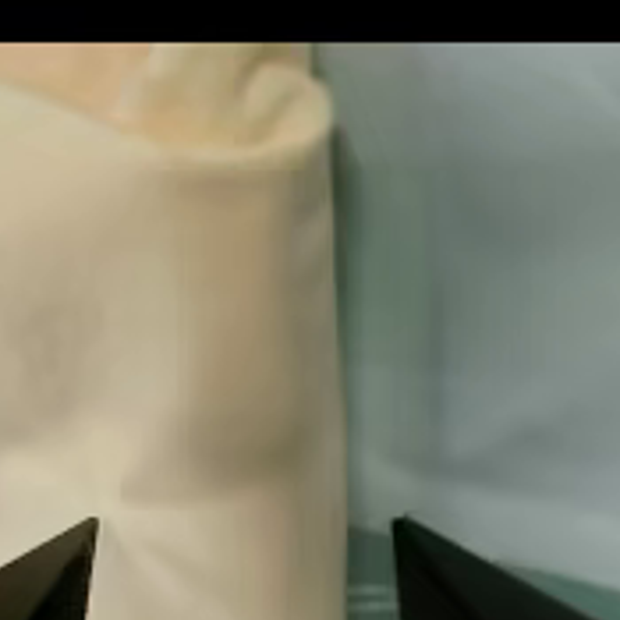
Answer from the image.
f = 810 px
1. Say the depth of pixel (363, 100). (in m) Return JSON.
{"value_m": 0.155}
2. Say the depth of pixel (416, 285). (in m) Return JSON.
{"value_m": 0.160}
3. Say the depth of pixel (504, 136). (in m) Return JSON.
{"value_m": 0.143}
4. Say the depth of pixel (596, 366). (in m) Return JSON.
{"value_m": 0.145}
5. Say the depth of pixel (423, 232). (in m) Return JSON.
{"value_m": 0.156}
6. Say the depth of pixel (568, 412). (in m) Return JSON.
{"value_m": 0.151}
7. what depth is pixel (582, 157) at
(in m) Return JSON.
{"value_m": 0.138}
